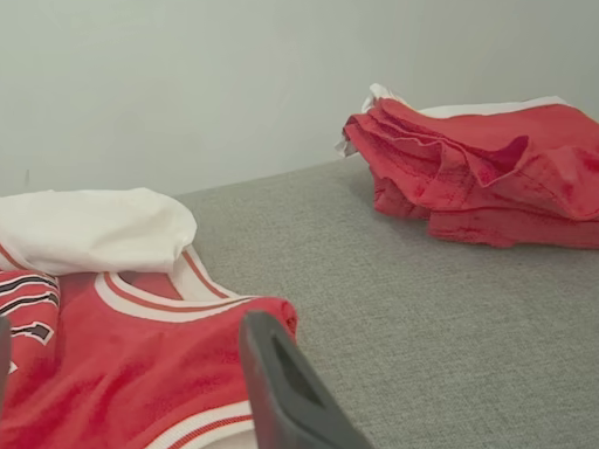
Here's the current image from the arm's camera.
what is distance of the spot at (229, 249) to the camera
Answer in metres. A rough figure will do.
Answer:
roughly 0.35 metres
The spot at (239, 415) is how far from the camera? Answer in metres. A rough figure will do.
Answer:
roughly 0.20 metres
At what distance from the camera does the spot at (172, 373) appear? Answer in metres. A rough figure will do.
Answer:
roughly 0.22 metres
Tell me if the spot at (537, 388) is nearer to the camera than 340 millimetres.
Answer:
yes
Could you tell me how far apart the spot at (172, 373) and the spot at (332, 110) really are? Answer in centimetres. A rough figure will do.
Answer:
roughly 48 centimetres
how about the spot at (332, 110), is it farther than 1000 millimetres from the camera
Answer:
no
